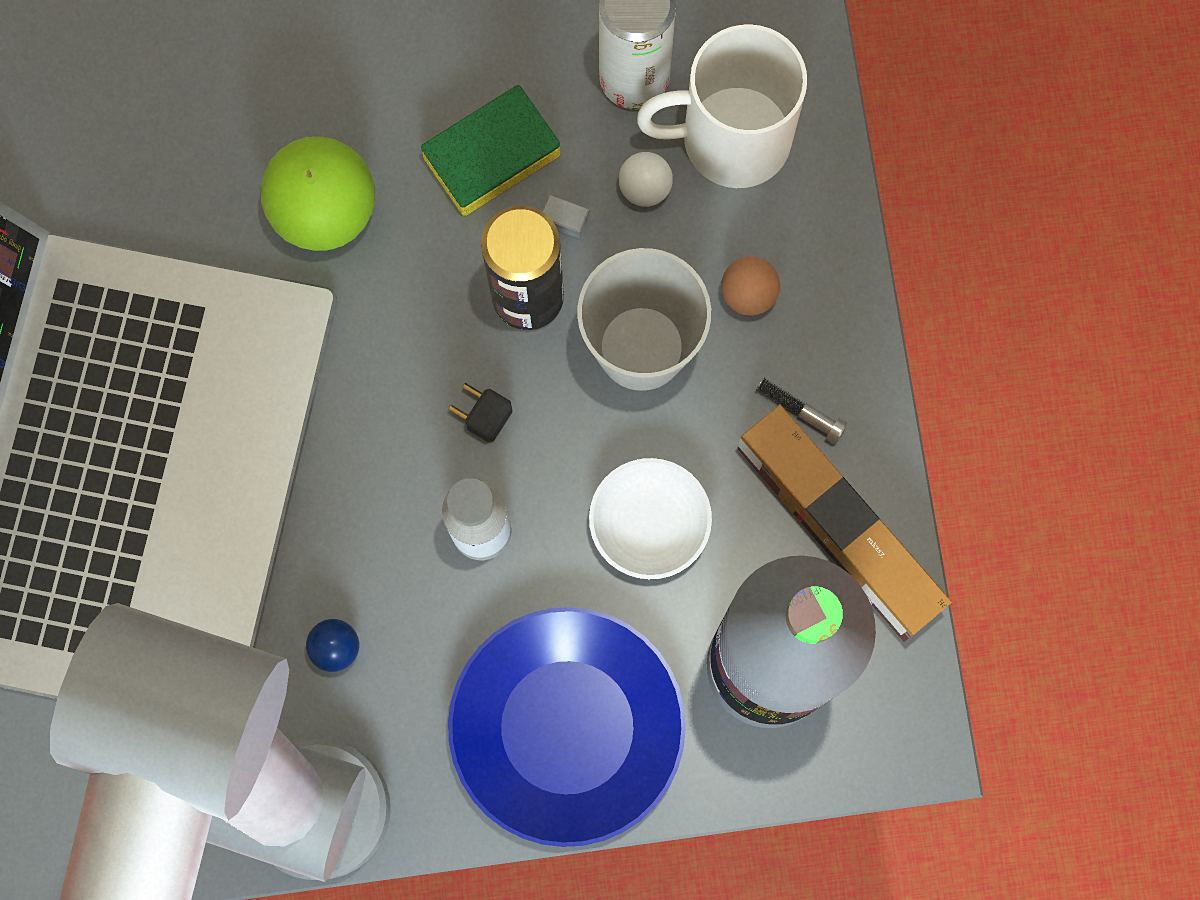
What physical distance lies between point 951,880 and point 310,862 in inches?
40.29

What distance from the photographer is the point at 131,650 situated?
81.1 cm

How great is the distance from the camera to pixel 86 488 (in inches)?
54.70

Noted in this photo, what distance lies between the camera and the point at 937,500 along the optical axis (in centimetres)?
209.1

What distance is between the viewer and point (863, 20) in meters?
2.20

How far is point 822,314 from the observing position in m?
1.43

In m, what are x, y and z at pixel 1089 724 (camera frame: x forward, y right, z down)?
(2.043, 0.515, 0.289)

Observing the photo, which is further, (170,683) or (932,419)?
(932,419)

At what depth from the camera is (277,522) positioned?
138.5cm

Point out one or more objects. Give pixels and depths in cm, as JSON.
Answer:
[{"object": "ball", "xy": [332, 645], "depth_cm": 134.3}]

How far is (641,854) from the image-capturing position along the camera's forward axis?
2017mm

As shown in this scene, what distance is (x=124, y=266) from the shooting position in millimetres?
1424

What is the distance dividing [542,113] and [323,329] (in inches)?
9.18

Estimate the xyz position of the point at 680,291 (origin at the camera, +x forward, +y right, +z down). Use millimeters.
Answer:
(1371, 57, -112)

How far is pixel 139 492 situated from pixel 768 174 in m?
0.51

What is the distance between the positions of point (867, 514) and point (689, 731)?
0.20 metres

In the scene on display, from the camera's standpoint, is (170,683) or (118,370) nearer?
(170,683)

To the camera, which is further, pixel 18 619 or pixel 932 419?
pixel 932 419
